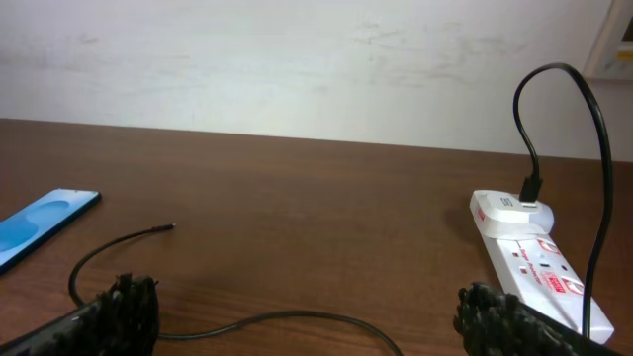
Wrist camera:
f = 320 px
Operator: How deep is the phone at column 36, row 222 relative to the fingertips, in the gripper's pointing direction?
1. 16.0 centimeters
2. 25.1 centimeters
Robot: 2. 25.1 centimeters
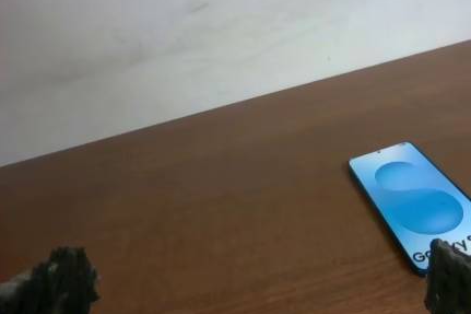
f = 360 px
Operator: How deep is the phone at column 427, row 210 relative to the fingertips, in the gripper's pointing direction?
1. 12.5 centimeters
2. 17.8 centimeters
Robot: 2. 17.8 centimeters
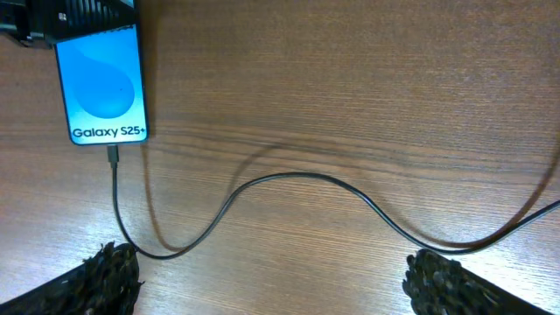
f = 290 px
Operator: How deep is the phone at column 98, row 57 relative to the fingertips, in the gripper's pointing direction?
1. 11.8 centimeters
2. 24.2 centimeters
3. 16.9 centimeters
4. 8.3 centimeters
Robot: 2. 24.2 centimeters
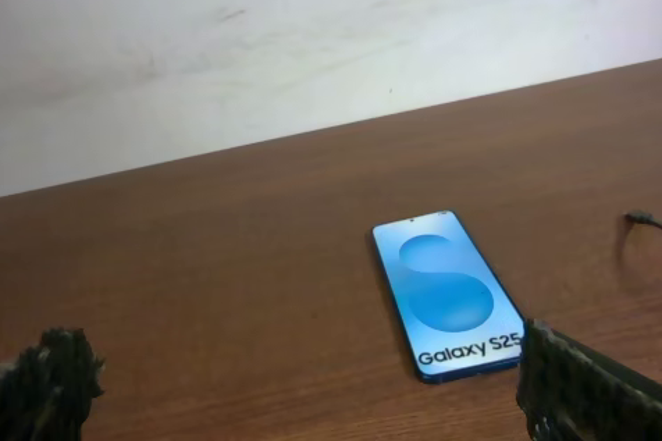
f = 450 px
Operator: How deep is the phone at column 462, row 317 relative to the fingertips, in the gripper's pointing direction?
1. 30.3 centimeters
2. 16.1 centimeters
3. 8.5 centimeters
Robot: 2. 16.1 centimeters
